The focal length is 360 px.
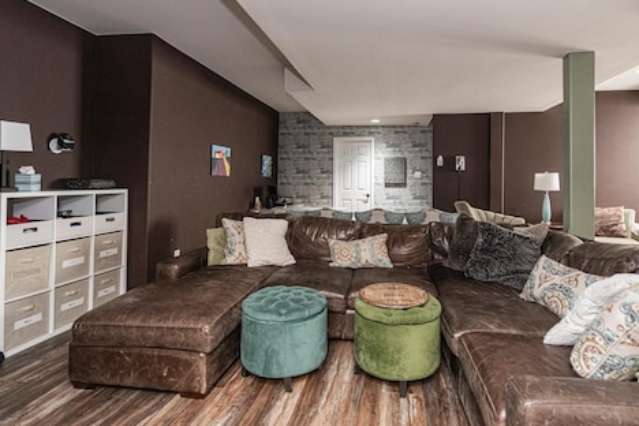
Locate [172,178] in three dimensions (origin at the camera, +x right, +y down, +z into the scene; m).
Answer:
(-1.62, -0.41, 4.24)

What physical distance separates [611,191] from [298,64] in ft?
18.0

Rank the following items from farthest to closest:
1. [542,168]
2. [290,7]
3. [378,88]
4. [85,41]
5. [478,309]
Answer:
[542,168], [378,88], [85,41], [290,7], [478,309]

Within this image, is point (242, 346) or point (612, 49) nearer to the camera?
point (242, 346)

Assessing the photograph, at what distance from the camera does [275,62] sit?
4.48m

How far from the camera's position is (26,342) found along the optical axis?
114 inches

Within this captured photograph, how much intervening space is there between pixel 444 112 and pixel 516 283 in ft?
14.0

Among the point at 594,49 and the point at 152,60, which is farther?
the point at 152,60

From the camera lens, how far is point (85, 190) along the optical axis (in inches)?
133

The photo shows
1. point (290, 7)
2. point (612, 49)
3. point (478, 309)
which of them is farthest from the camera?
point (612, 49)

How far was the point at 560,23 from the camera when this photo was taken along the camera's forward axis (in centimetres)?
253

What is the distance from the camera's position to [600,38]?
2.74 metres

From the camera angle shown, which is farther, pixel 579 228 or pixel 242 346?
pixel 579 228

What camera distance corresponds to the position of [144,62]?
12.3ft

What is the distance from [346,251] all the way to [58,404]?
2074mm

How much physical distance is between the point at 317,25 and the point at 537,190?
193 inches

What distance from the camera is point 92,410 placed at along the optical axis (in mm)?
2103

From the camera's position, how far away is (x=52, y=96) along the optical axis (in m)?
3.44

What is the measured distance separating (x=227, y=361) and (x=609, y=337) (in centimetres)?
201

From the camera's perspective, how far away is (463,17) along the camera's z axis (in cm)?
252

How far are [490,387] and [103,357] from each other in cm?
204

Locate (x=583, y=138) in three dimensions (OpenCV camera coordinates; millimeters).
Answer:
(2472, -696, 3127)

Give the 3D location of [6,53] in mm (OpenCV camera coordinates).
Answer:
(-2410, -1248, 3007)
